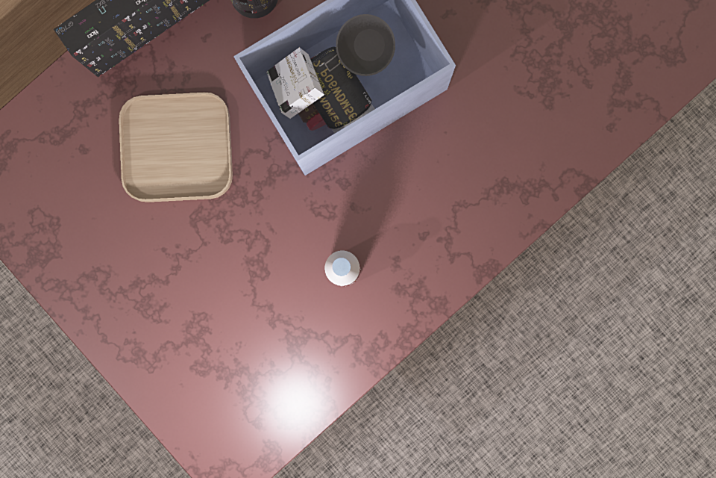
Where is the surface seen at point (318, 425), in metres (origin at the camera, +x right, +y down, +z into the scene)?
(-0.070, 0.332, 2.108)

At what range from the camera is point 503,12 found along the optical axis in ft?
7.027

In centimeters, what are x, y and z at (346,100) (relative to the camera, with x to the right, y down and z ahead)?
(-1.9, -23.3, 198.7)

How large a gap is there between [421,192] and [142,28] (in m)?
0.570

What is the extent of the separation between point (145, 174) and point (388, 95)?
46.2 cm

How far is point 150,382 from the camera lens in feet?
6.941

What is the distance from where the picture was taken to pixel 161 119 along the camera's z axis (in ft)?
7.010

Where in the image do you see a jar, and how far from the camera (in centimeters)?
(338, 92), 198.2 centimeters

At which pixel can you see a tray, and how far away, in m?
[175,147], 2.134 m

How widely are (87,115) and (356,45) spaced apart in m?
0.518

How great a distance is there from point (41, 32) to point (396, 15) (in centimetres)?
77.4

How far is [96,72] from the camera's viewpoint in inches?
83.31

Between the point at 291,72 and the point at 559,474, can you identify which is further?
the point at 559,474

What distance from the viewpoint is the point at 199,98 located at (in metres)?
2.138

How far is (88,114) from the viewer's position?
2142mm

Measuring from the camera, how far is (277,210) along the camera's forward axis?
2.129m

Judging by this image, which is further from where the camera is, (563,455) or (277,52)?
(563,455)

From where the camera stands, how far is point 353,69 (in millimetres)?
1985

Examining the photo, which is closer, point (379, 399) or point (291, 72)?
point (291, 72)
